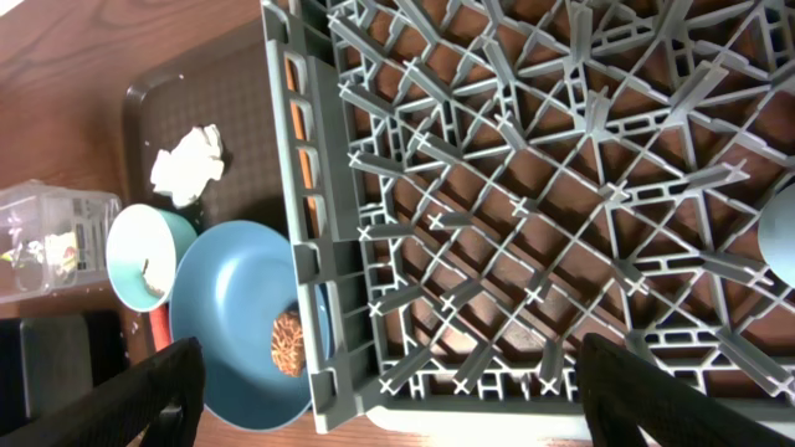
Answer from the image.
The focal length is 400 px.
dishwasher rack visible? yes
